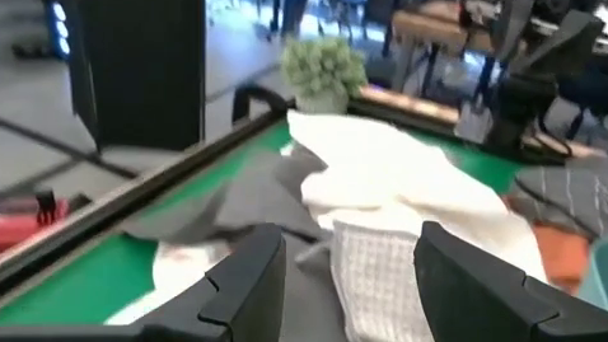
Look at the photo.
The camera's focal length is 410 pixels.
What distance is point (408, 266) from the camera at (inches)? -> 10.8
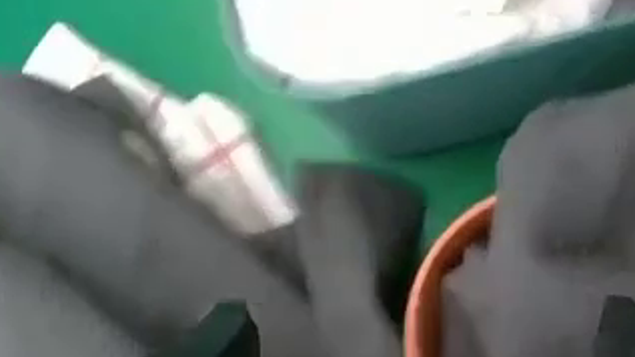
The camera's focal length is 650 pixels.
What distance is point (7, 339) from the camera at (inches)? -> 11.5
